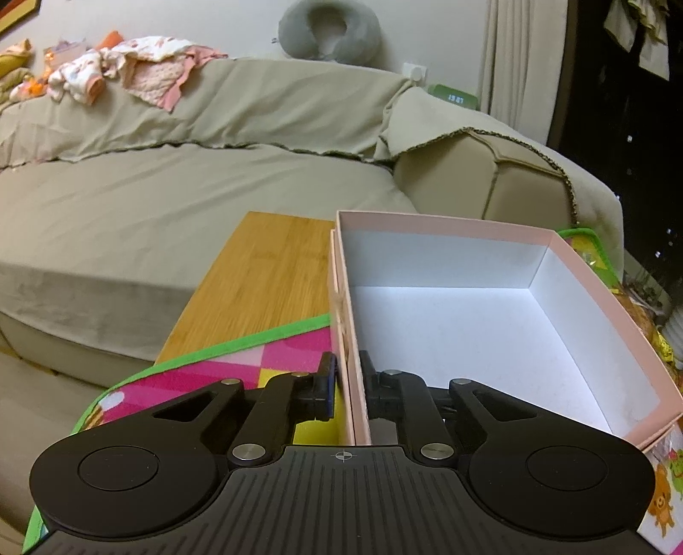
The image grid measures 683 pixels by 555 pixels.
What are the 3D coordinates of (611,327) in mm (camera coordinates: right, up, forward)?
(184, -32, 160)

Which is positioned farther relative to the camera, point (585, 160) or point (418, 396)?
point (585, 160)

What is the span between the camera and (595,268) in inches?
14.70

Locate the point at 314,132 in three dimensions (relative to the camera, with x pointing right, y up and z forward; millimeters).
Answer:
(-80, 416, 821)

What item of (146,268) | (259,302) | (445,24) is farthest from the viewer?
(445,24)

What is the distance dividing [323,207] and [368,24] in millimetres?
716

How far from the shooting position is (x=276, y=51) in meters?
0.800

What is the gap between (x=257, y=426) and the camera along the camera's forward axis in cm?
6.8

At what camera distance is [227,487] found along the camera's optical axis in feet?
0.153

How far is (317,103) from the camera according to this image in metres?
0.788

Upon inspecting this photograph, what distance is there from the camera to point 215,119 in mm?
782

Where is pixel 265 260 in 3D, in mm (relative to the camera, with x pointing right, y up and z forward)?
(-72, 20, 289)

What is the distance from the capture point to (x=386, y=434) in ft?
0.479

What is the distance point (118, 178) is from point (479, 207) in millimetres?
715

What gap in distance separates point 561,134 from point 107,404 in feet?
3.021

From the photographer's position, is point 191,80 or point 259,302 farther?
point 191,80

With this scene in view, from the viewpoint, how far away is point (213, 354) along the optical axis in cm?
18.5

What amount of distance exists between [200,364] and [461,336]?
17.4cm

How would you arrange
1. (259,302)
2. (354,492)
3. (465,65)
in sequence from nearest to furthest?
(354,492)
(259,302)
(465,65)

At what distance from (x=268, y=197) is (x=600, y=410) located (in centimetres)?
55.4

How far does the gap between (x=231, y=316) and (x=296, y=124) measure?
0.750 m

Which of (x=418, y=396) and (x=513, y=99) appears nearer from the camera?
(x=418, y=396)

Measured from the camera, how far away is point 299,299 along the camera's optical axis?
0.249 meters
